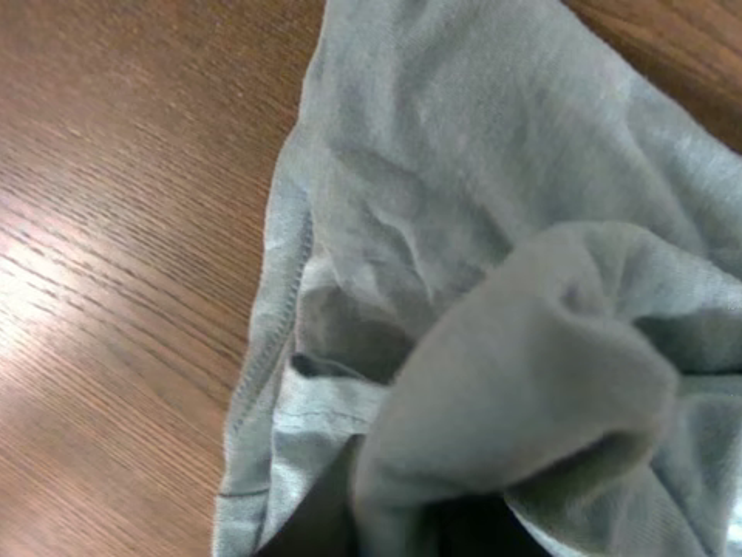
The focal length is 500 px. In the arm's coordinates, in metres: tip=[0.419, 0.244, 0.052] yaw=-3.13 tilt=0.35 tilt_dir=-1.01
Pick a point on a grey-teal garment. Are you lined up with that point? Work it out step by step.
Grey-teal garment: at (554, 208)
Going straight down, the gripper lands at: (399, 460)
Error right in the image ≈ 0.031 m
Error up in the image ≈ 0.048 m
Image right, in the arm's axes = (cos(yaw), sin(yaw)) = (cos(-3.13), sin(-3.13)) = (-1.000, -0.012)
Image up, in the arm's axes = (-sin(yaw), cos(yaw)) = (0.012, -1.000)
Move = error right × image right + error up × image up = 0.031 × (-1.000, -0.012) + 0.048 × (0.012, -1.000) = (-0.030, -0.048) m
New position = tip + move = (0.419, 0.244) + (-0.030, -0.048) = (0.389, 0.196) m
Distance to move = √((-0.030)² + (-0.048)²) = 0.057 m
Lined up (within 0.02 m)? 0.057 ≥ 0.02, so no
